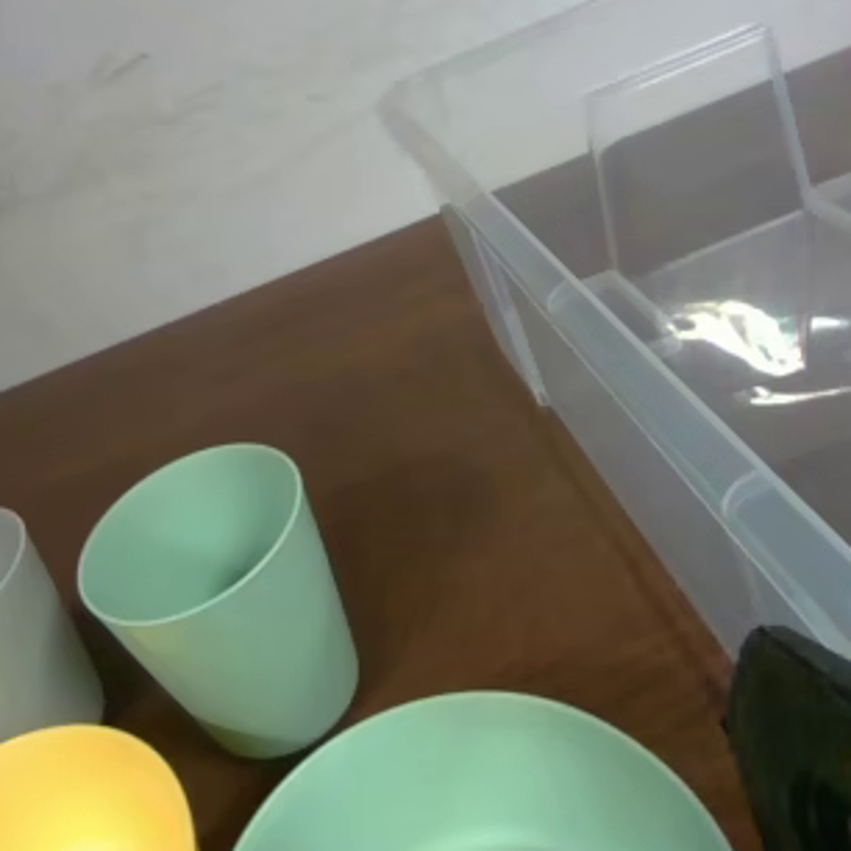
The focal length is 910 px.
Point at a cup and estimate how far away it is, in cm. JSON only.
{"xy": [204, 568], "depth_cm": 32.8}
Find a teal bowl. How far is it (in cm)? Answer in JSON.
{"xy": [482, 774], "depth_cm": 24.2}
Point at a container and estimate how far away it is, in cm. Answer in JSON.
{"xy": [810, 173], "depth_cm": 44.9}
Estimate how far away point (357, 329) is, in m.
0.529
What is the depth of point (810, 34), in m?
0.420
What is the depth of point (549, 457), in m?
0.378
